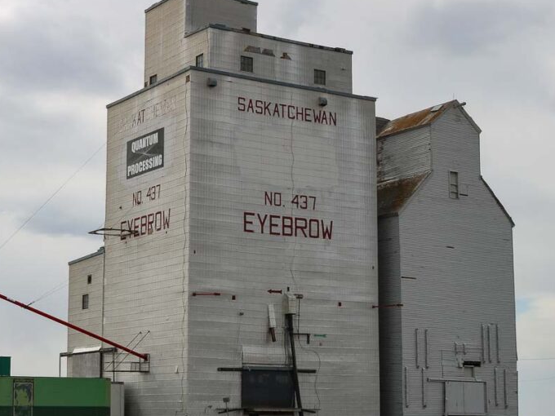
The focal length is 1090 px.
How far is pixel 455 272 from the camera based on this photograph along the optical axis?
176ft

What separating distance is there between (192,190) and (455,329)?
15276 millimetres

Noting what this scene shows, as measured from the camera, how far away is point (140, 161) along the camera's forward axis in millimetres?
50977

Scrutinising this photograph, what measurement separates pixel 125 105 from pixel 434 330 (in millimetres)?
18423

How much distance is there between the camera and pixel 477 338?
54.0 meters

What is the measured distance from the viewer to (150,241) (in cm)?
4930

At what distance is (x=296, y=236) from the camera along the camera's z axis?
4935 centimetres

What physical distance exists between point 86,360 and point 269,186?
12.8 meters

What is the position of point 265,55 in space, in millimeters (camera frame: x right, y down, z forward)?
(-567, -7256, 52289)

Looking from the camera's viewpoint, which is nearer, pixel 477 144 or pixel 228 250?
pixel 228 250

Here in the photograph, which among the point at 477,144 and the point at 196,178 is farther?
the point at 477,144

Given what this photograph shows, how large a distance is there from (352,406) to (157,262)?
11.1 m

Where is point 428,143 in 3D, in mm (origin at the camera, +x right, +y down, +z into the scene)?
(7400, -3149, 54152)

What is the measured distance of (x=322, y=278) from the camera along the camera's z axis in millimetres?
49837

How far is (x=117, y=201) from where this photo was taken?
172 feet

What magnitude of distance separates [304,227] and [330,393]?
7561 millimetres

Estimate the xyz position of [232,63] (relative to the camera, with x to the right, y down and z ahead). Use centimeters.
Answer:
(-212, -678, 5130)

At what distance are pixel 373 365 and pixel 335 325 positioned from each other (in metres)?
2.79

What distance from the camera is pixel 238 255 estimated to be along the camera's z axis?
47792 mm

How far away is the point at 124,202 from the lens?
51863 mm
